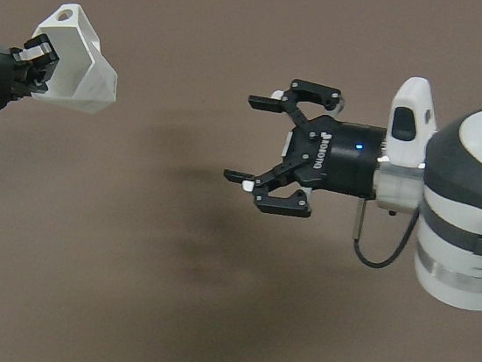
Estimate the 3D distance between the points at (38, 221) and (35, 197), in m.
0.035
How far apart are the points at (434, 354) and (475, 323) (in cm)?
7.3
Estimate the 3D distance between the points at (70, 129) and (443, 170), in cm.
56.9
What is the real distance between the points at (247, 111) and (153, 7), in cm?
20.9
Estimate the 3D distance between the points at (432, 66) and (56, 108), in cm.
55.7
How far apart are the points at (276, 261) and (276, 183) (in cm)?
20.8
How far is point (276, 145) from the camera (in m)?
0.869
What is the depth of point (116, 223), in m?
0.854
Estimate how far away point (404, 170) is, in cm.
57.2
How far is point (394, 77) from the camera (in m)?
0.876
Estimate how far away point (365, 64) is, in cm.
87.6
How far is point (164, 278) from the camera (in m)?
0.847
